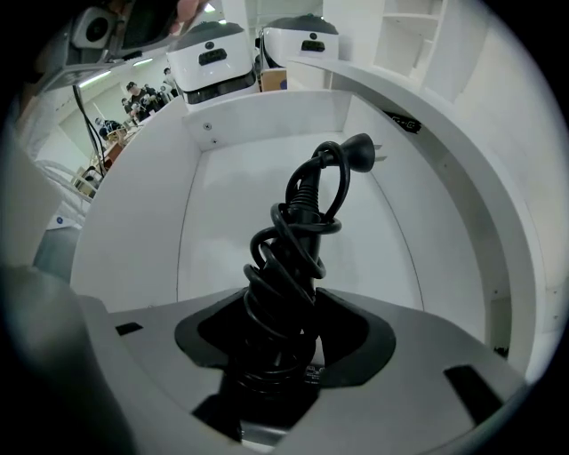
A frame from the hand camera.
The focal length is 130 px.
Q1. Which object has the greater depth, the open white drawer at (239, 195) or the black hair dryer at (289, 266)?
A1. open white drawer

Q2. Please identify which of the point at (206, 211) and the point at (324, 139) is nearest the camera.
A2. point at (206, 211)

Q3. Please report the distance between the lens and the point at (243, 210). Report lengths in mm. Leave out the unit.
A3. 170

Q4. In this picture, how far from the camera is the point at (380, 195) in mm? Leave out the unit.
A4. 172

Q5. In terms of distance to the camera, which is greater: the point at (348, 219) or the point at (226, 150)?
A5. point at (226, 150)

